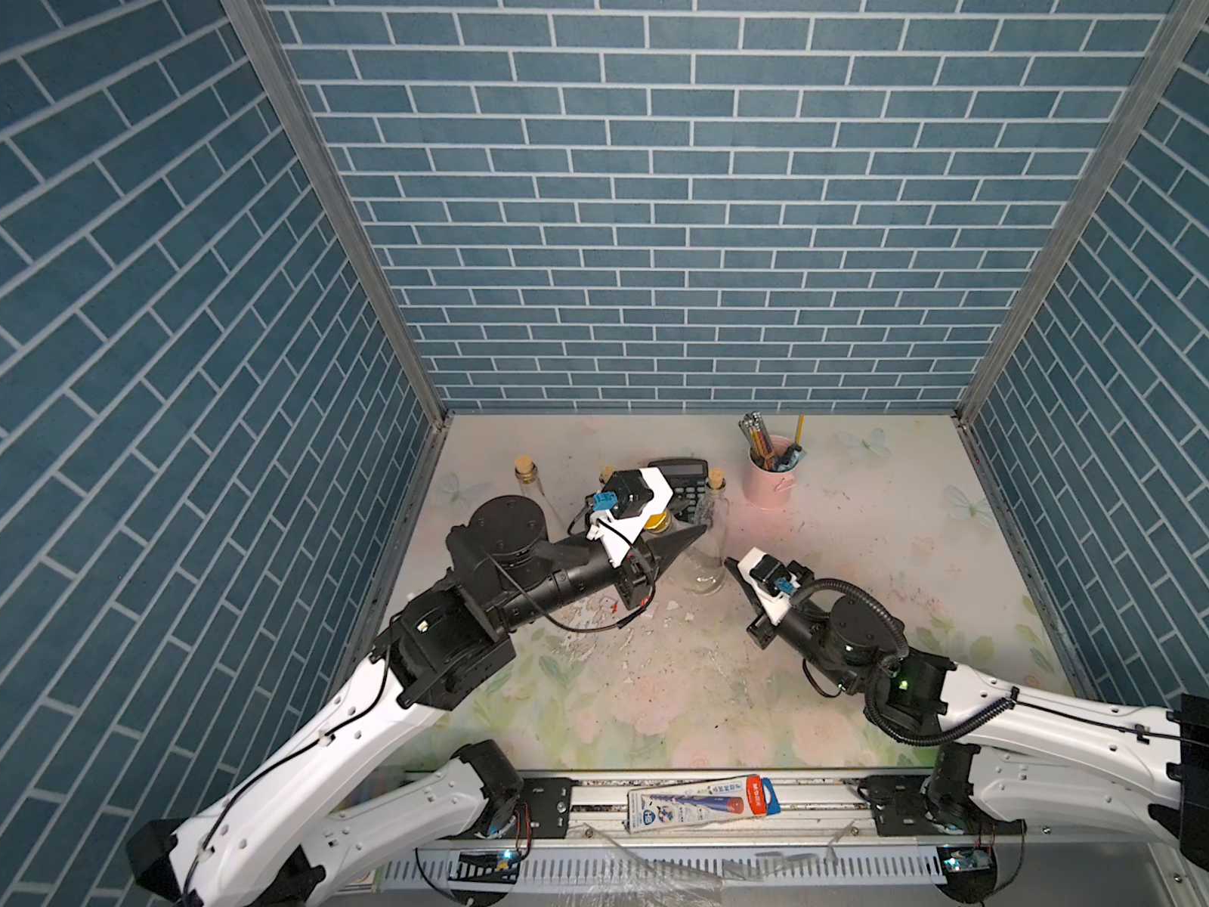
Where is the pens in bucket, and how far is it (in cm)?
(752, 425), 97.2 cm
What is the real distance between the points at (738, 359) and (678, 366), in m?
0.13
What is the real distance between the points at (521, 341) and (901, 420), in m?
0.83
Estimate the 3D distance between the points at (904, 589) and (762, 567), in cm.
50.2
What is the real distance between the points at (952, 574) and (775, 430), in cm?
40.6
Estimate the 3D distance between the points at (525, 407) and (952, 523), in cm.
93.3
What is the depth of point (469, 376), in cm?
120.4
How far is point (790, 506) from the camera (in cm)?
108.5
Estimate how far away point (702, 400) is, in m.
1.25
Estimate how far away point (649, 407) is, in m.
1.27
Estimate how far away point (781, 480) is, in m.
1.00
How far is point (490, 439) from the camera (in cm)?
119.0
